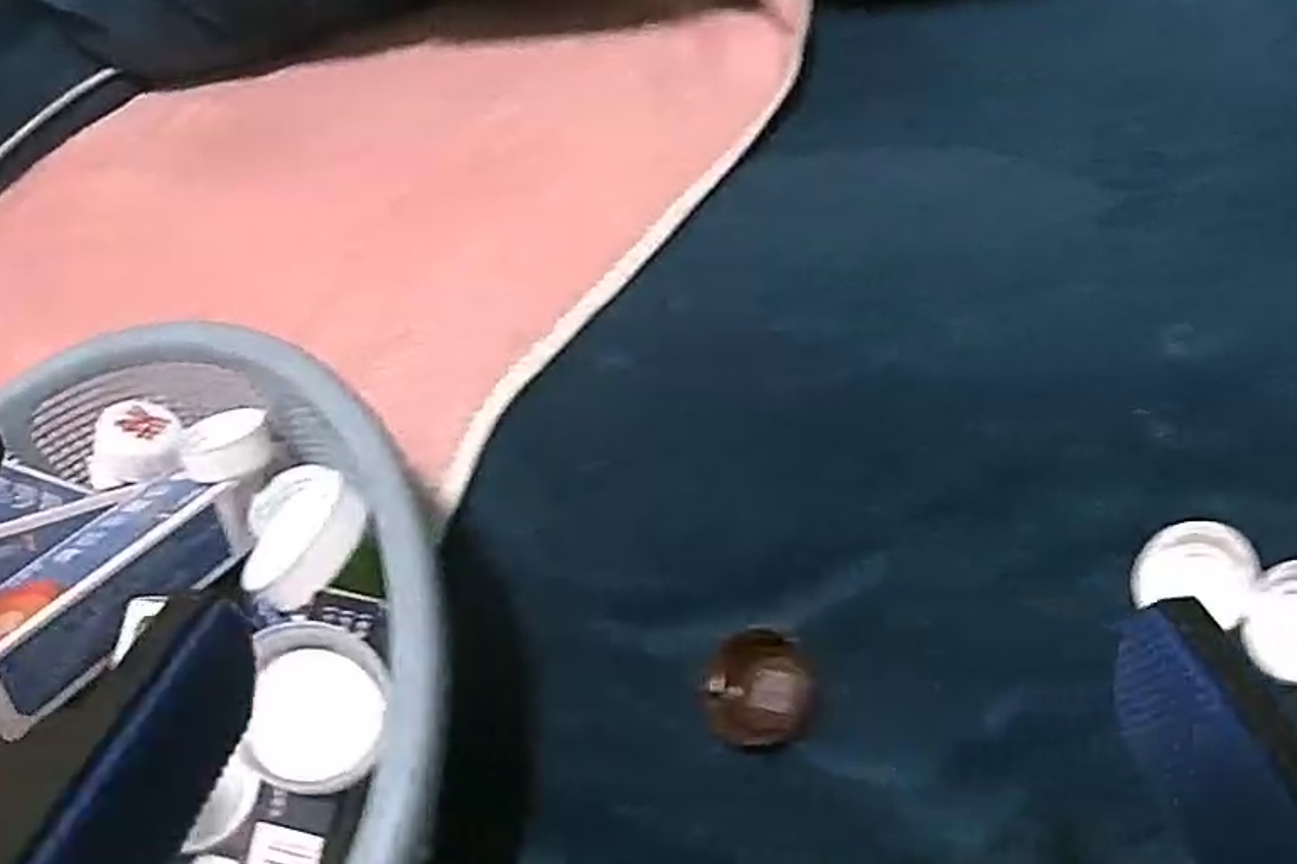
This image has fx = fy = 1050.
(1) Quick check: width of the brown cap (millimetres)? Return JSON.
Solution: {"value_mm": 29}
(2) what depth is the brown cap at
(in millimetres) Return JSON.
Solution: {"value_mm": 249}
